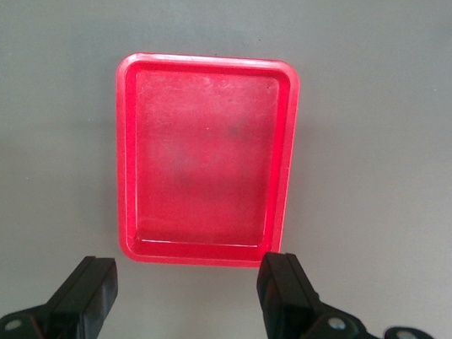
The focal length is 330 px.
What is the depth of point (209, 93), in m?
0.497
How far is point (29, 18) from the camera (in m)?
0.472
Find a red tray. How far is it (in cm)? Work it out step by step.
Pixel: (206, 123)
Edge pixels: (198, 264), (209, 57)
Span in the image = √((209 - 198)² + (264 - 57)²) = 207 px
Physical span ≈ 33.1 cm
Distance from the camera = focal length · physical span / span in the image = 330 · 33.1 / 207 = 52.8 cm
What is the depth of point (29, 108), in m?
0.506
